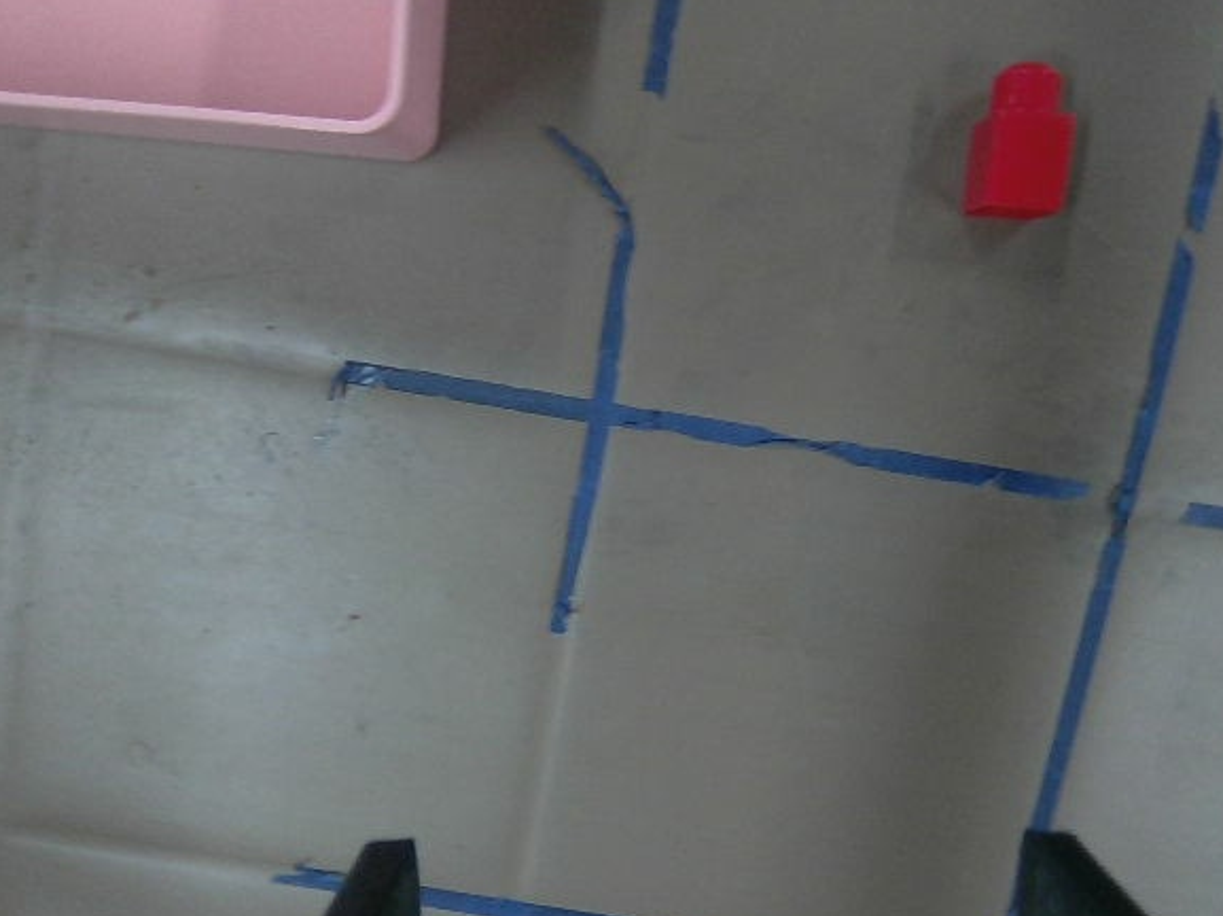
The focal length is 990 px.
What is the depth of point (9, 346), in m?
0.429
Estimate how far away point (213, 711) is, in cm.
45.6
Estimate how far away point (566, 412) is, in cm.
43.6
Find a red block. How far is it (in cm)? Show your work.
Position in the image: (1024, 141)
Endpoints: (1013, 217), (1031, 61)
Size in the image = sqrt((1031 - 1013)**2 + (217 - 61)**2) = 157 px
Physical size ~ 6.0 cm
Distance from the camera = focal length * physical size / size in the image = 990 * 6.0 / 157 = 37.8 cm
